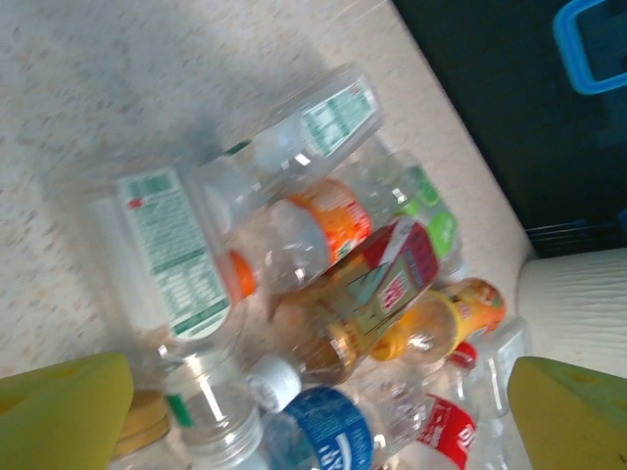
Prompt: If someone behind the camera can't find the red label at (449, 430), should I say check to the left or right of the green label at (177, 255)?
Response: right

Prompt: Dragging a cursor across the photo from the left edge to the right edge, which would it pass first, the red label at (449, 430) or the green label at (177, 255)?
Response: the green label

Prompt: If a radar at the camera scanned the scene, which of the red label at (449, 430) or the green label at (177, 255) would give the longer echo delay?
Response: the red label

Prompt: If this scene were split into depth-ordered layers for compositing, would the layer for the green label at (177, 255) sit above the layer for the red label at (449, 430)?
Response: yes

